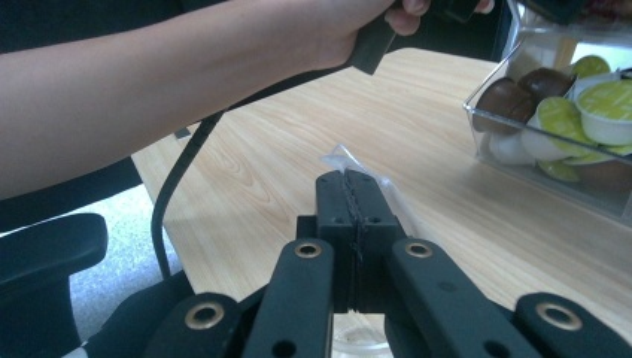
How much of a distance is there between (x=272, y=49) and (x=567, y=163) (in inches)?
9.71

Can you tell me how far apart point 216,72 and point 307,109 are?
0.316m

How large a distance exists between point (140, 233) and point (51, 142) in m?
1.164

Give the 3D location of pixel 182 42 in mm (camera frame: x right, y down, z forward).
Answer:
(-79, -81, 193)

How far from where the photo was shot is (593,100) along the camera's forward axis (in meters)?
0.238

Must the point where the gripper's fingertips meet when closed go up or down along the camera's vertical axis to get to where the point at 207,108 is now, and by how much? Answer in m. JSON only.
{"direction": "up", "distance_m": 0.055}

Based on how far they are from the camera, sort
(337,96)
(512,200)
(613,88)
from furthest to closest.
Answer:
(337,96) > (512,200) > (613,88)

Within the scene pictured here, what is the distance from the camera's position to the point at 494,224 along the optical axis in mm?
275

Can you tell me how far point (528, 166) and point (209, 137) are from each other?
0.399 metres

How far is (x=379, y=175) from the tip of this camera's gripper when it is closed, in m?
0.240

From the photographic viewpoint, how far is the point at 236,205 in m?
0.340

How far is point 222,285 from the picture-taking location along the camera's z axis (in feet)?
0.847

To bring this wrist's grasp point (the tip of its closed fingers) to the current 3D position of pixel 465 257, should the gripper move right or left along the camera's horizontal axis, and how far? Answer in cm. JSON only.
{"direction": "right", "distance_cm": 10.9}

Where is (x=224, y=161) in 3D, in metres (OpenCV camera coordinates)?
(-0.116, -0.021, 0.415)

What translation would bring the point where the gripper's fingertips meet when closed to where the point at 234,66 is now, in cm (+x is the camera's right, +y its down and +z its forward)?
(-6.0, -7.7, 9.2)

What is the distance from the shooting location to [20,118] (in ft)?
0.609

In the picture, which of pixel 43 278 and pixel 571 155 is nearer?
pixel 571 155

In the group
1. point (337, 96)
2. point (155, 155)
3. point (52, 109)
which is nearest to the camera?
point (52, 109)

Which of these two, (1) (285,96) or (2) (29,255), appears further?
(1) (285,96)

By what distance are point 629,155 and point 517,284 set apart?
118 millimetres

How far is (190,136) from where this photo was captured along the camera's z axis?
48.8 cm

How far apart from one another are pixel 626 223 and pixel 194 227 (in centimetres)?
37.1

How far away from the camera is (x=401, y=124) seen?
435 millimetres

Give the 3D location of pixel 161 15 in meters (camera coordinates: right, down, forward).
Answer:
(-0.487, -0.516, 1.020)

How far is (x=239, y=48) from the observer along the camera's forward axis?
0.197 meters

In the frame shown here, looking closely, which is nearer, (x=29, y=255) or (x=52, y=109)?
(x=52, y=109)

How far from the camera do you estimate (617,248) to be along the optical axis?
0.792 ft
